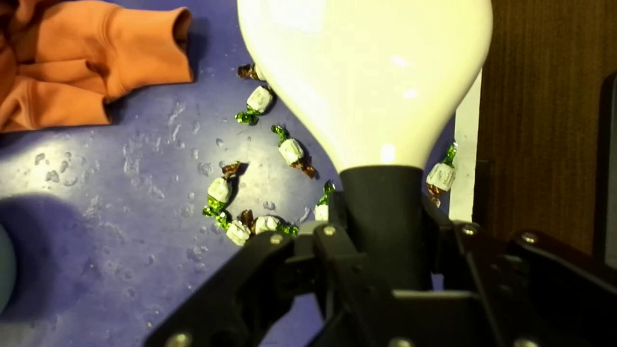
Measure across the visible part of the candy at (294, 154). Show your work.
Real size ≈ 6.2 cm
Opposite edges: (274, 125), (309, 177)
Size in the image = √((309 − 274)² + (177 − 125)²) = 63 px
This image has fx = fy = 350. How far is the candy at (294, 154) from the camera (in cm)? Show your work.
Distance = focal length × real size ÷ size in the image = 350 × 6.2 ÷ 63 = 34.4 cm
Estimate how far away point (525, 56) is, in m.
1.009
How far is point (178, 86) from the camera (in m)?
0.371
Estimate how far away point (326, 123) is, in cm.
15.1
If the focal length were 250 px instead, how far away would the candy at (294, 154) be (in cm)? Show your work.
Distance = focal length × real size ÷ size in the image = 250 × 6.2 ÷ 63 = 24.6 cm
